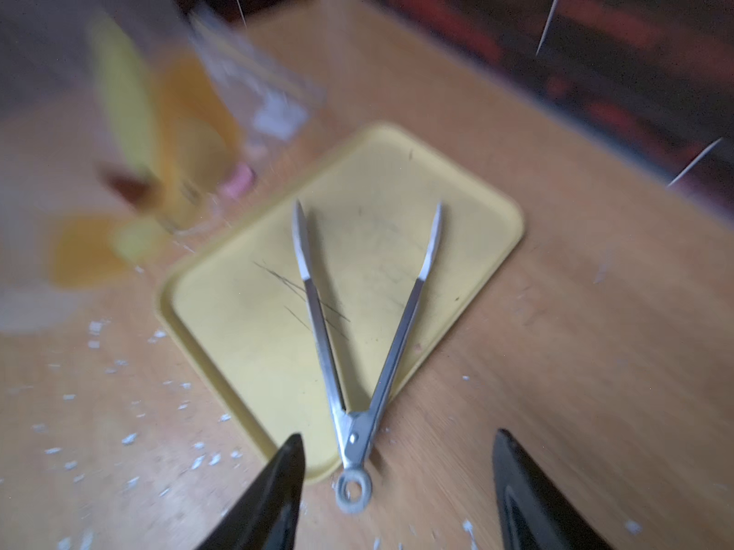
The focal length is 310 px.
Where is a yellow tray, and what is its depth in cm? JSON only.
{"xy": [231, 304], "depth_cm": 27.7}
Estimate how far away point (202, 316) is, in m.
0.271
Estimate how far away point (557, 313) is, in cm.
27.7
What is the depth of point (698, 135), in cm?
33.5
